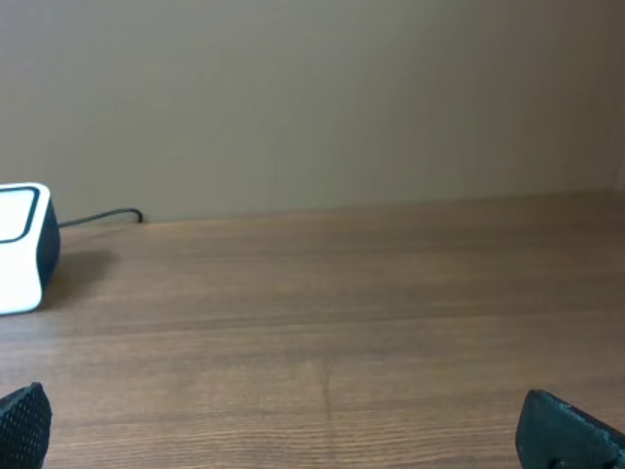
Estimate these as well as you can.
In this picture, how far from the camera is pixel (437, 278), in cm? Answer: 48.4 cm.
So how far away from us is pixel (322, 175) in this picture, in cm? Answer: Pixel (322, 175) sits about 61.9 cm away.
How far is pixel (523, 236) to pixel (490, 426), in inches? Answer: I'd say 11.7 in.
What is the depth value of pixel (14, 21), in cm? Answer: I'd say 49.5 cm.
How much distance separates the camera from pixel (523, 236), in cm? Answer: Somewhere near 56.4 cm.
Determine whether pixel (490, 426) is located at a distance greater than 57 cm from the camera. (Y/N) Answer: N.
